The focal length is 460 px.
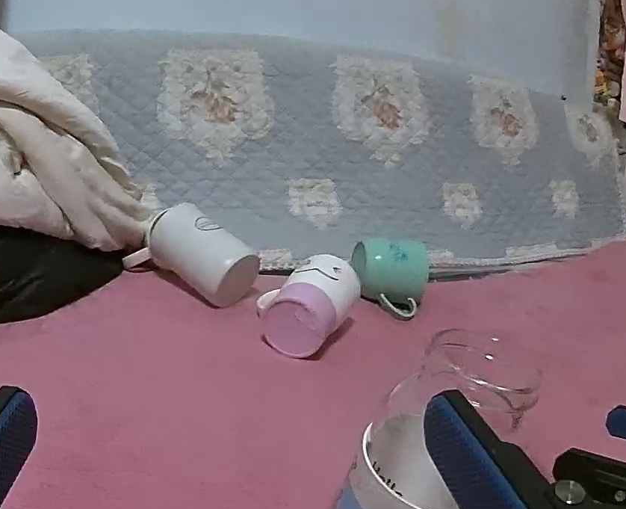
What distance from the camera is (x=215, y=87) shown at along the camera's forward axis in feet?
2.31

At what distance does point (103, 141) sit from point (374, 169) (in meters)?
0.46

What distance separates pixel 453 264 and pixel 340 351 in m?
0.39

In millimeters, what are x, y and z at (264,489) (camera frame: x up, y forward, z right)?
(-145, 257, -25)

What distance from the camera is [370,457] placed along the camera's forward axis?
0.18 metres

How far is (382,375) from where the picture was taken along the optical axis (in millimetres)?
433

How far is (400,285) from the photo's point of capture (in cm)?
60.1

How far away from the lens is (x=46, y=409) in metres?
0.27

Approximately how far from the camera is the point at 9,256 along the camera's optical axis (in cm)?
37.9

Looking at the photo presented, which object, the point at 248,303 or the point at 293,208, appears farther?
the point at 293,208

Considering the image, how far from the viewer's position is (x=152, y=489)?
23.5 cm

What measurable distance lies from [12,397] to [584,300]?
30.01 inches

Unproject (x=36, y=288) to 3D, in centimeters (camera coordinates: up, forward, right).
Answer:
(-3.5, 40.1, -27.7)

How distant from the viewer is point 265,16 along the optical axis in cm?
77.0

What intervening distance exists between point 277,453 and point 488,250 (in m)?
0.66

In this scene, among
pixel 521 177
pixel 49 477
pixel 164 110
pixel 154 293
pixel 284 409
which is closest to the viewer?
pixel 49 477

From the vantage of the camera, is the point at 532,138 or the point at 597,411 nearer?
the point at 597,411

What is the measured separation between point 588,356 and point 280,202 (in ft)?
1.69

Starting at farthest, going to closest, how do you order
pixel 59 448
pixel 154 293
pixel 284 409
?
pixel 154 293
pixel 284 409
pixel 59 448

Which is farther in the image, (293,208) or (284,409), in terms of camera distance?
(293,208)

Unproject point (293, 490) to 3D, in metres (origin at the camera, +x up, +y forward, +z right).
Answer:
(-0.148, 0.262, -0.007)

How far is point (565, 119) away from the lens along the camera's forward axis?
921 millimetres

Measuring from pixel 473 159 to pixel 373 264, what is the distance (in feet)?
1.29
